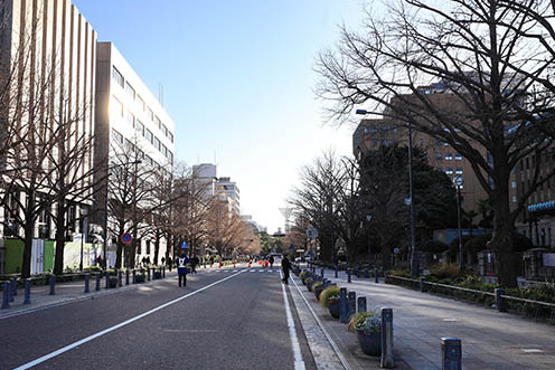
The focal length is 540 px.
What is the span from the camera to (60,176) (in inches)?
1144

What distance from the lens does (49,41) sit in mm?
42353

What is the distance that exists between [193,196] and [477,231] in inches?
1291

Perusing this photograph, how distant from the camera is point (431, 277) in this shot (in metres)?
24.7

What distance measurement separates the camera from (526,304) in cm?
1443

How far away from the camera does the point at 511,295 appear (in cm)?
1594

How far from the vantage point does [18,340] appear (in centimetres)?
1029

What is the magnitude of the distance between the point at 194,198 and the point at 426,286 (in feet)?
117

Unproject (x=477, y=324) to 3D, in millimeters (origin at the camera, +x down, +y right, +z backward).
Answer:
(3308, 4721, -12738)

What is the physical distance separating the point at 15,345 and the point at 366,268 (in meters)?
35.8

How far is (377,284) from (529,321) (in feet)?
56.1

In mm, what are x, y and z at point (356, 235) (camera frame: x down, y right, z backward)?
(5470, 8559, -58505)

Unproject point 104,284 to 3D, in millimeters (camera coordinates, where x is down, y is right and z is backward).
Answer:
(5637, -9783, -30346)

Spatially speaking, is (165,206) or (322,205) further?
(322,205)

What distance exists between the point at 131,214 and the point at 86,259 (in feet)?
28.3

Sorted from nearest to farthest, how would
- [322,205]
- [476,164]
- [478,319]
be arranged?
[478,319] < [476,164] < [322,205]

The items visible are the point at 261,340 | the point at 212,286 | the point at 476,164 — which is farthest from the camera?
the point at 212,286

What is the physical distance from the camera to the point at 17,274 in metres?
33.1

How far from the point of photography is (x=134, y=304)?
58.9 ft

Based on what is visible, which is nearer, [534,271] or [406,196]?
[534,271]

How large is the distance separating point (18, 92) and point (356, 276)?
30693 mm

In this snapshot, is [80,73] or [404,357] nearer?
[404,357]

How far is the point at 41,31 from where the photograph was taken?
131 feet
